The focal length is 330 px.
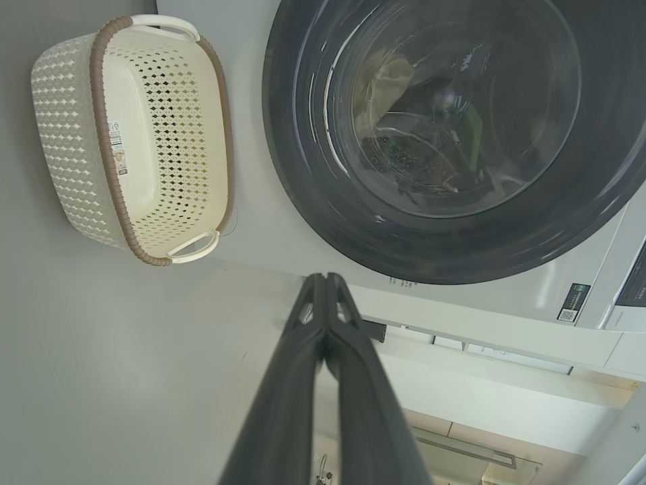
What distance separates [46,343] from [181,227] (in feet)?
0.792

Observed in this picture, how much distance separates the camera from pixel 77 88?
0.302 metres

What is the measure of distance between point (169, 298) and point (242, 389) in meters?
0.545

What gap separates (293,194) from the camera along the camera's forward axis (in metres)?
0.486

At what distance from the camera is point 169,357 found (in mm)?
705

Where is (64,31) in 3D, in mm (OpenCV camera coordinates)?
(-343, -281, 411)

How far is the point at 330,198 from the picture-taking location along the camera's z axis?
0.491 metres

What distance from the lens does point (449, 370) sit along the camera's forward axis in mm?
3540

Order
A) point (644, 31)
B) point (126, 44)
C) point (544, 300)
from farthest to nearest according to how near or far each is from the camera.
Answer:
point (544, 300)
point (126, 44)
point (644, 31)

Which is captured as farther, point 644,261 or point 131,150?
point 131,150

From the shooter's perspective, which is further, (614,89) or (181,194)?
(181,194)

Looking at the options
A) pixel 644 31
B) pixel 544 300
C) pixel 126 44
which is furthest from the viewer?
pixel 544 300

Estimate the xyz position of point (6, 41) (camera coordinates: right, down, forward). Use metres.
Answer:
(-0.365, -0.232, 0.350)

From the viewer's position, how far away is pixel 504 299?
501 millimetres

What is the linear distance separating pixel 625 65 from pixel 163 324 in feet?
2.696

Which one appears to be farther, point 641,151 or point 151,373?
point 151,373

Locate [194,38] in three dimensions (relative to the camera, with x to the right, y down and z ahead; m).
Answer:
(-0.171, -0.273, 0.426)

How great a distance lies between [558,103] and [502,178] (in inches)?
4.32

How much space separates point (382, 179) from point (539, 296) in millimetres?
291

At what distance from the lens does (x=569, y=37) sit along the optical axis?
0.356 meters

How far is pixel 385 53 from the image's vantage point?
443 mm

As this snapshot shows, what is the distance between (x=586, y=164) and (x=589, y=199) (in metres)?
0.042

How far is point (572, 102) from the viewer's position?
38.3cm
